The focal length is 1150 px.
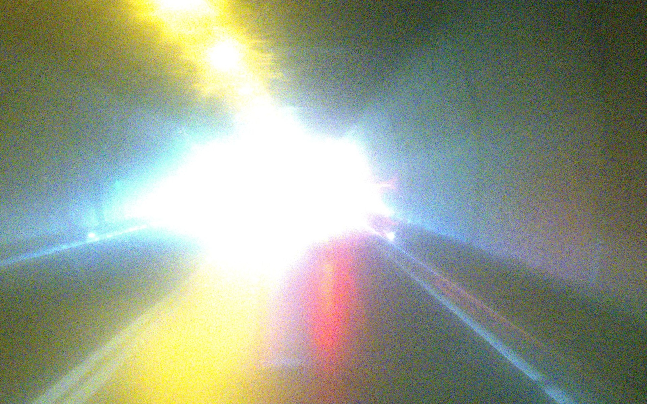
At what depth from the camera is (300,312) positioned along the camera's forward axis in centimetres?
2541

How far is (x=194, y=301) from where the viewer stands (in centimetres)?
1476

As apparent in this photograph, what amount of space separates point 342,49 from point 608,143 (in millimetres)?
19142

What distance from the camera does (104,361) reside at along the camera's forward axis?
9590 mm

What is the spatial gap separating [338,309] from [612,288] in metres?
13.2

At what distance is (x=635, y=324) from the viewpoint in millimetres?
10886

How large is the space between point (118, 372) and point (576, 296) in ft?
21.0

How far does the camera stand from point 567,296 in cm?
1357

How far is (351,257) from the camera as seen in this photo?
83.7ft

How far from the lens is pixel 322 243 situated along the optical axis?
25434 mm

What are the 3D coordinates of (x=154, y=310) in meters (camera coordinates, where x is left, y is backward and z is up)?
(1.92, -13.35, -1.30)

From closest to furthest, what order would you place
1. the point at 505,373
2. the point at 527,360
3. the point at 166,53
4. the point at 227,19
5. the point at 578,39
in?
1. the point at 505,373
2. the point at 527,360
3. the point at 578,39
4. the point at 227,19
5. the point at 166,53

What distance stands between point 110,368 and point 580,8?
312 inches

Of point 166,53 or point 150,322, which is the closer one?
point 150,322

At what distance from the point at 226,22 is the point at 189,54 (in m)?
7.35

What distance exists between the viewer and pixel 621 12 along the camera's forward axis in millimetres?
12528

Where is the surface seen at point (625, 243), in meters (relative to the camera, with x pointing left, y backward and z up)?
(-3.35, -12.73, -0.50)

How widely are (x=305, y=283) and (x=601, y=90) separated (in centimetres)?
1280

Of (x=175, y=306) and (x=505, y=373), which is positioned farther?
(x=175, y=306)

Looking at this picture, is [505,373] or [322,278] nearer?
[505,373]

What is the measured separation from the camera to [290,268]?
25.3 metres

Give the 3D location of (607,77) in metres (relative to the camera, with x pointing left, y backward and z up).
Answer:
(-3.41, -13.74, 1.42)

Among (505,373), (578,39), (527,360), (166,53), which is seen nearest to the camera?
(505,373)
